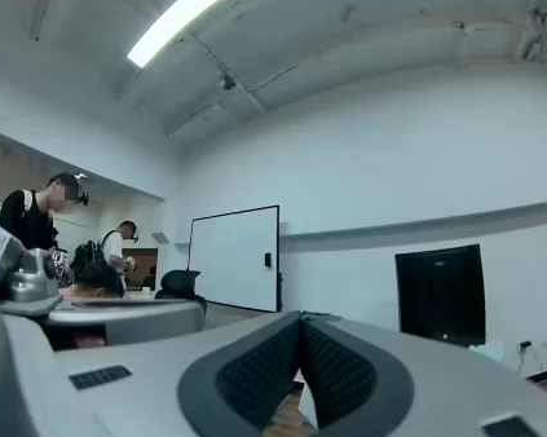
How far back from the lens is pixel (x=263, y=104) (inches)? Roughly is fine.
About 85 inches.

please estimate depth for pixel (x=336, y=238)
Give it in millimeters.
About 1602 millimeters.

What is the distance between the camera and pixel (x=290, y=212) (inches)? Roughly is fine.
About 69 inches.

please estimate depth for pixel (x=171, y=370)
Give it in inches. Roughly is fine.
About 2 inches.

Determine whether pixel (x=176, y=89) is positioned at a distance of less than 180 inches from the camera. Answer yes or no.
Yes.

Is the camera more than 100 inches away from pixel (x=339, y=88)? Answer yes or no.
No.

